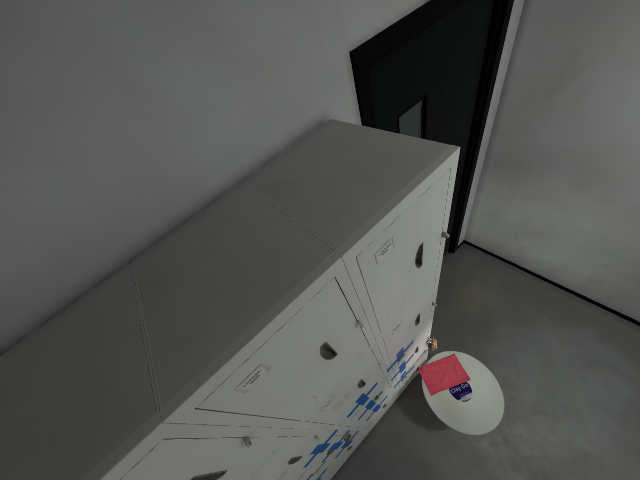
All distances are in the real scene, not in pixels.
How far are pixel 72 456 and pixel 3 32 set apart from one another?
2.021ft

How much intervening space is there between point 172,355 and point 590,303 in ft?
9.25

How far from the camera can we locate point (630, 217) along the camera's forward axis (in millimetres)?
1342

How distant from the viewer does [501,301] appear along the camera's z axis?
2.05 meters

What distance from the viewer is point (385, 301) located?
0.64 meters

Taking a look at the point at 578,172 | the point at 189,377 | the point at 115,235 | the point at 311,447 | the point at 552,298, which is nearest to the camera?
the point at 189,377

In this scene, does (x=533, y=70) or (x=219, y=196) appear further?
(x=533, y=70)

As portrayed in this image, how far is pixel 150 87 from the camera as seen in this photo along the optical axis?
46.6 cm

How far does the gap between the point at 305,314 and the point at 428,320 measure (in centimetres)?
94.7

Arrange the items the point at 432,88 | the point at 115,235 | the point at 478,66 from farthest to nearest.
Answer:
the point at 478,66 > the point at 432,88 > the point at 115,235

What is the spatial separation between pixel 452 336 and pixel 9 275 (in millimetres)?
2443

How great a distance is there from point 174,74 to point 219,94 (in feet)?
0.30

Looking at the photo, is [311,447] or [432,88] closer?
[311,447]

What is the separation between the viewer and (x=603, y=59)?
1053 mm

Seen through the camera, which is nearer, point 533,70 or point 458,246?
point 533,70

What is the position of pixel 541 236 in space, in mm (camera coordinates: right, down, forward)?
(1715, -27, 1814)

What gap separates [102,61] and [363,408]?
1510 mm

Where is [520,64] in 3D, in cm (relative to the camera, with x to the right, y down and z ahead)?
(108.4, -94.9, 126.7)

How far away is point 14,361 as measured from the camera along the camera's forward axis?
0.48 meters

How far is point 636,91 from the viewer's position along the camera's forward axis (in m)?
1.04

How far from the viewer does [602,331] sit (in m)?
1.73

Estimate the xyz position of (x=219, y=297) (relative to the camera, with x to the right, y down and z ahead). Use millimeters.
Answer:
(-181, 104, 423)

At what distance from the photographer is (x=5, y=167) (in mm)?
402
